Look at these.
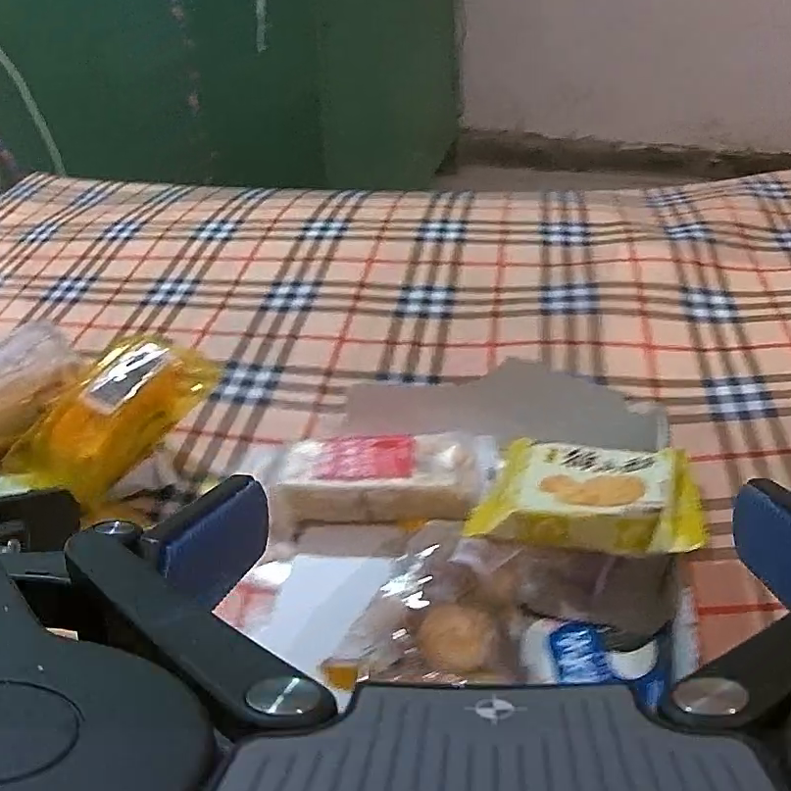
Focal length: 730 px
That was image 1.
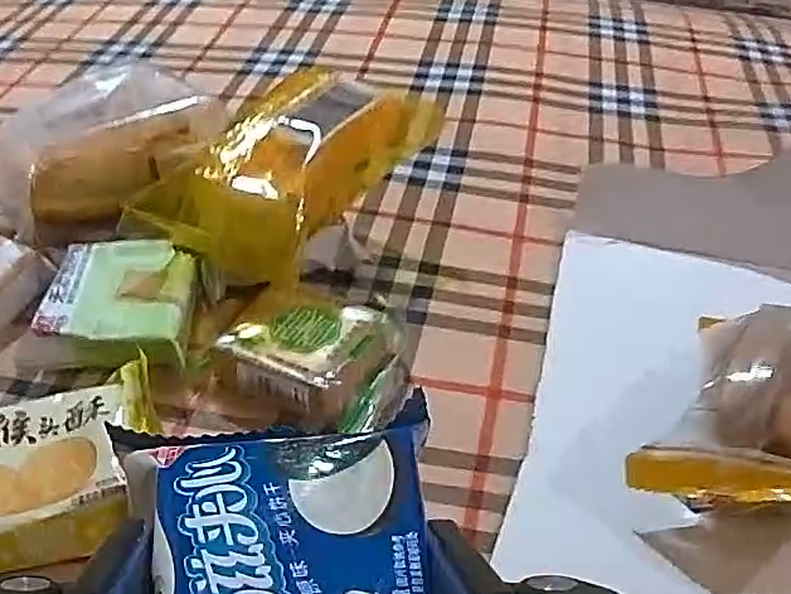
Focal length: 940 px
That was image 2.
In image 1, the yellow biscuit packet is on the right.
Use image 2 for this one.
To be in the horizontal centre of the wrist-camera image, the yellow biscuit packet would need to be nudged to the right.
